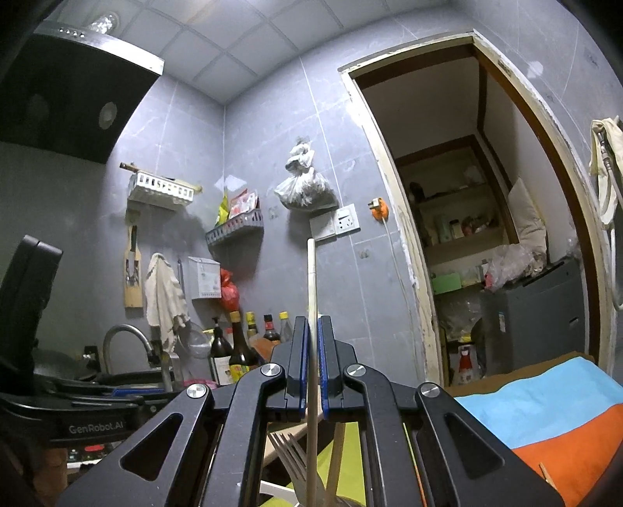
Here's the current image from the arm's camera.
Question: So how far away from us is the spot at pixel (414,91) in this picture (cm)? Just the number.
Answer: 130.0

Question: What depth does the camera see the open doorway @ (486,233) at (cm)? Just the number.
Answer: 154.0

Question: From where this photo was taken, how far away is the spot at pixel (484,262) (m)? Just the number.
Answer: 1.534

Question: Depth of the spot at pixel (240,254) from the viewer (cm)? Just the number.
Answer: 100.6

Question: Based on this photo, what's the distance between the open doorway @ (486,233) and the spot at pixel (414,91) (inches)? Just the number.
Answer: 48.7

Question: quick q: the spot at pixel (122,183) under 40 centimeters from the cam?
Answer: No

